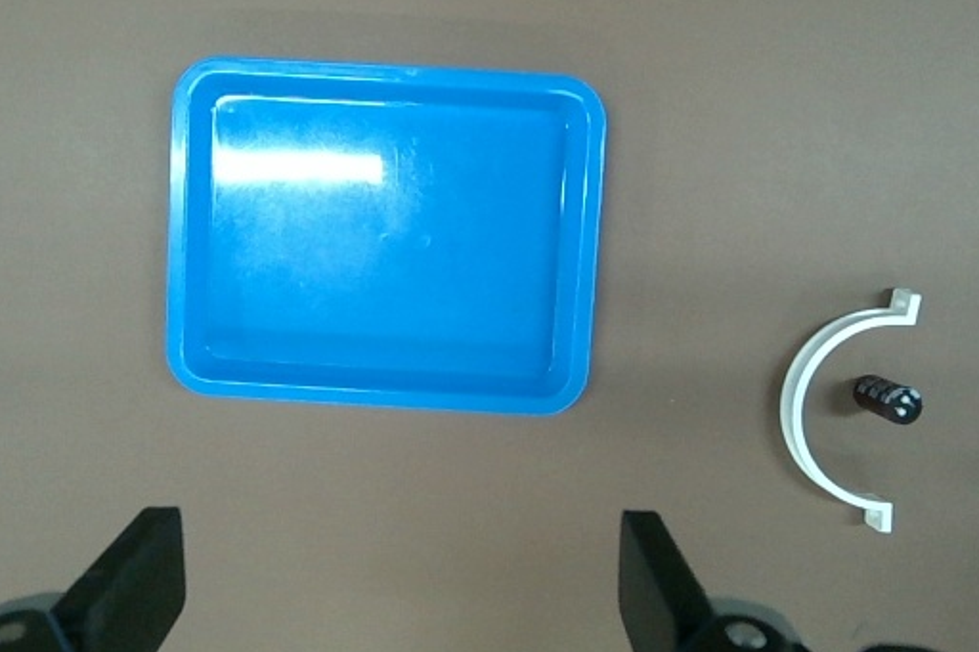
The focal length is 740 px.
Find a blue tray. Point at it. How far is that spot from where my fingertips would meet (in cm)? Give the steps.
Where the fingertips would meet: pixel (401, 552), depth ~ 16.4 cm
Blue tray: pixel (385, 226), depth ~ 60.2 cm
Ahead = object depth - fingertip depth = 60.2 - 16.4 = 43.8 cm
Right of the fingertips ~ -4.0 cm
Down from the fingertips ~ -9.9 cm
Total distance = sqrt(ahead**2 + right**2 + down**2) = sqrt(43.8**2 + (-4.0)**2 + (-9.9)**2) = 45.1 cm
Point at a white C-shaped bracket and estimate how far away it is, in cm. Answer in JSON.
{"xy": [903, 312], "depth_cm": 58.6}
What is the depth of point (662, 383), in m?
0.61
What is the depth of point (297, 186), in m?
0.60
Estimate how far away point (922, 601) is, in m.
0.63
